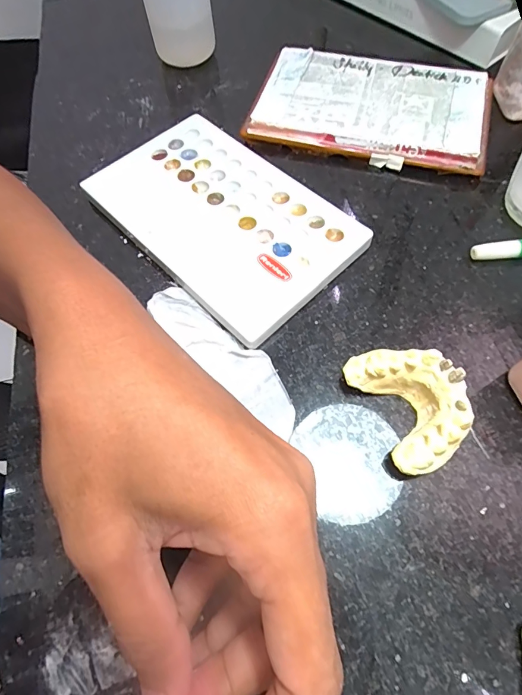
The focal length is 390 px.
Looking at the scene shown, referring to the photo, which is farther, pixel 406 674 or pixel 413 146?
pixel 413 146

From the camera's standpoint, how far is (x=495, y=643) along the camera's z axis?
0.465ft

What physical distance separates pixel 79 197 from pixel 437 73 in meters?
0.252

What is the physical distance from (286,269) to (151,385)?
111mm

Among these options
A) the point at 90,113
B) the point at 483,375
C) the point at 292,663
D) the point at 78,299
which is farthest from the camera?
the point at 90,113

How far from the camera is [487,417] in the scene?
178mm

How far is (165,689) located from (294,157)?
10.68 inches

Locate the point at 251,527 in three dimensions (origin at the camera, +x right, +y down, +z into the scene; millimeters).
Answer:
(-2, 47, 102)

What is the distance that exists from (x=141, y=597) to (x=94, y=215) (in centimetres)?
21.5

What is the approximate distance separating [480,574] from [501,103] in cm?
29.0

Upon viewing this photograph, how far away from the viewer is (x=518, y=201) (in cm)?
21.4

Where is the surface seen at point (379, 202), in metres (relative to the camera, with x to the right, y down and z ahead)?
(0.072, -0.087, 0.236)

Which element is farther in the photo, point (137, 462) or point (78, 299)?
point (78, 299)

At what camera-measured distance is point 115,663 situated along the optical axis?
0.473 ft

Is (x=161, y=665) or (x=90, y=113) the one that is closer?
(x=161, y=665)

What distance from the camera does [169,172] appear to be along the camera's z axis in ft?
0.793

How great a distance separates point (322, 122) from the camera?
25.0cm

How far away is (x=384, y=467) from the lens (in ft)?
0.558

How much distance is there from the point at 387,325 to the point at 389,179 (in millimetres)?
106

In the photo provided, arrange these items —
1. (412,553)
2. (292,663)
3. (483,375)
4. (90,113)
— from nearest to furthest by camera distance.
(292,663), (412,553), (483,375), (90,113)

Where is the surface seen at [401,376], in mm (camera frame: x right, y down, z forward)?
(62, 13, 172)

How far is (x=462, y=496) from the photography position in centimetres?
16.3

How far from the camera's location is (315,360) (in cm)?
19.4
